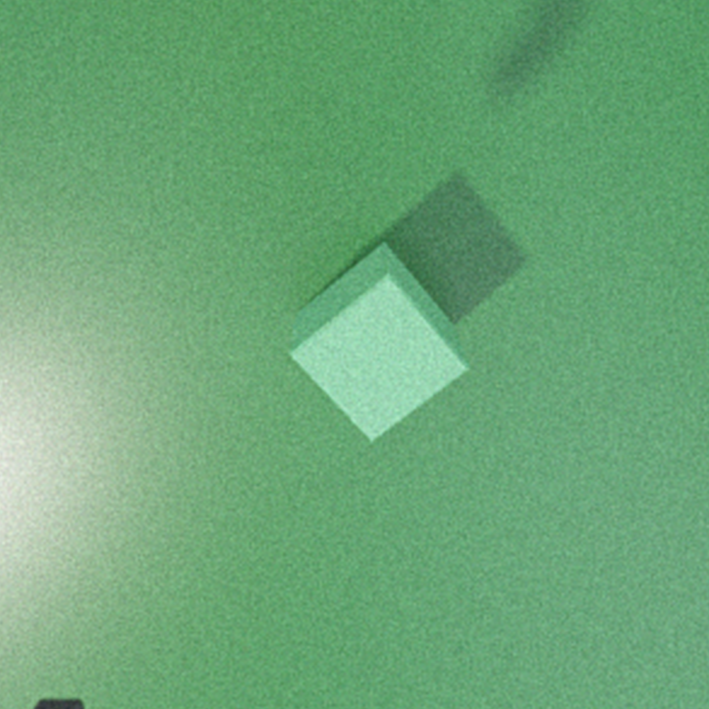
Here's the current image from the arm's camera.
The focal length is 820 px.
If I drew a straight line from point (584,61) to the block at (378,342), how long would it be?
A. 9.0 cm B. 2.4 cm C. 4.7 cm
A

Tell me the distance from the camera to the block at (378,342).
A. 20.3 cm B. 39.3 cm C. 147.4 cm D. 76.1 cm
A

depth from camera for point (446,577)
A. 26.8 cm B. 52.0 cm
A

